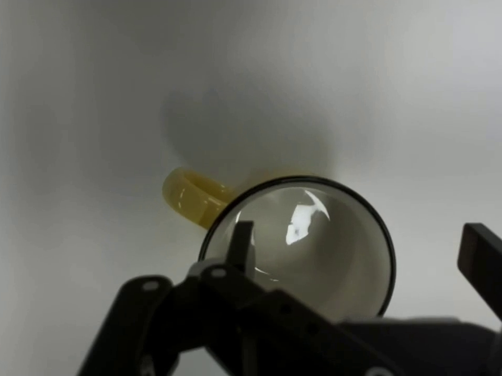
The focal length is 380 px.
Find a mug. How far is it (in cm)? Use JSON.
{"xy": [323, 243], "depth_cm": 25.2}
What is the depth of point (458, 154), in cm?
26.3
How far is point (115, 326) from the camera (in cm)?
9.2
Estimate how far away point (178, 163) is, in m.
0.245
